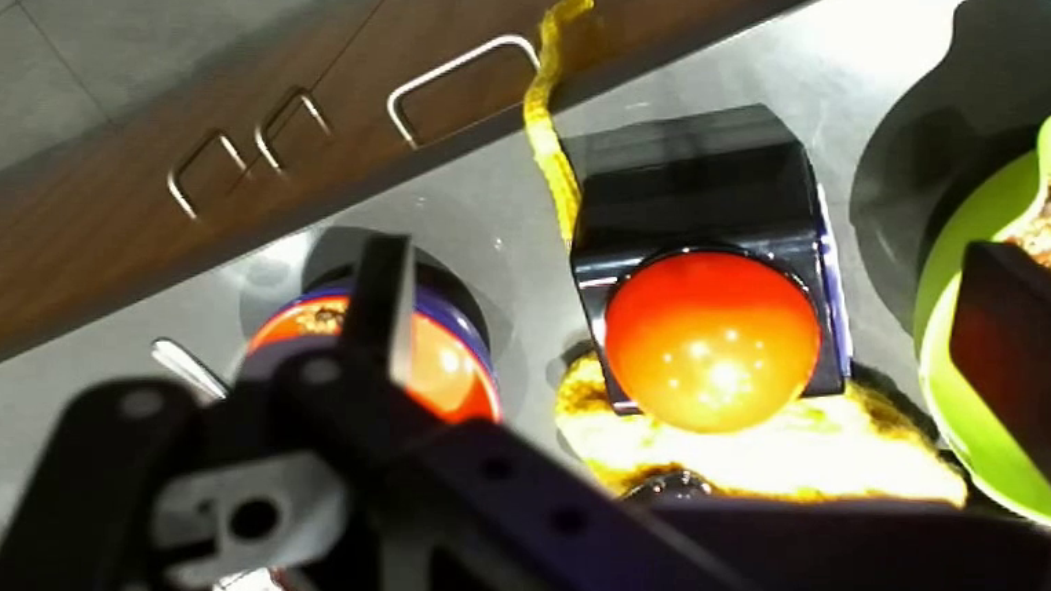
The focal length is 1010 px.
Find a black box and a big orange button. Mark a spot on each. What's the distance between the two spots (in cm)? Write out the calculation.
Black box: pixel (686, 185), depth ≈ 47.3 cm
Big orange button: pixel (714, 340), depth ≈ 40.7 cm
Difference in the image plane ≈ 6.2 cm
Depth difference = 47.3 − 40.7 = 6.6 cm
Distance = √(difference in the image plane² + depth difference²) = √(6.2² + 6.6²) = 9.1 cm
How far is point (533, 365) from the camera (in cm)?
56.8
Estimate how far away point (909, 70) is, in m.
0.46
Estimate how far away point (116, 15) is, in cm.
159.4
